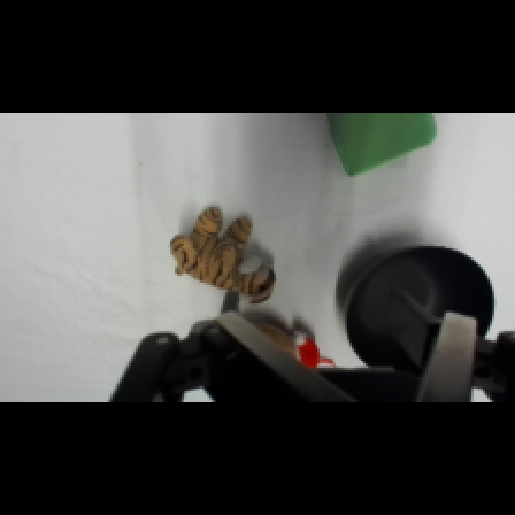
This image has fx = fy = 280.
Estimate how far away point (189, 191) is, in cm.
36.5
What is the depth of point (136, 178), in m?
0.36
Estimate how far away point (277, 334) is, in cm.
36.4
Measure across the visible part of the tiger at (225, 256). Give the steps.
Actual size ≈ 9.6 cm
Endpoints: (214, 287), (240, 216)
Size in the image = sqrt((240 - 214)^2 + (287 - 216)^2) = 76 px
